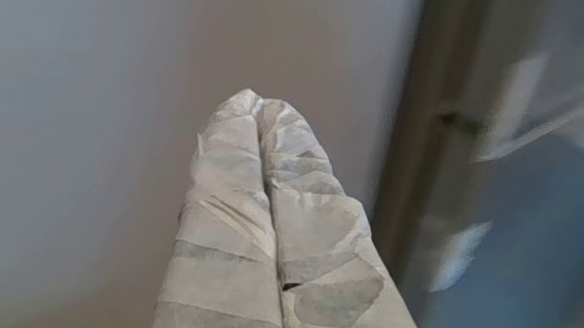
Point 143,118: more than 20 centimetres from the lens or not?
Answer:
Yes.
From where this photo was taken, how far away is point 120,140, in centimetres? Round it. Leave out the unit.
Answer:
35
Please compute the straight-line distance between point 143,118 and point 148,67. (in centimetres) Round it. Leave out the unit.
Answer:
4
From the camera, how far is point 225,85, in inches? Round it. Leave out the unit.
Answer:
15
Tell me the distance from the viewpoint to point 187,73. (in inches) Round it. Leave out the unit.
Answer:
14
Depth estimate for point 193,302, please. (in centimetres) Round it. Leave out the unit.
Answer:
8
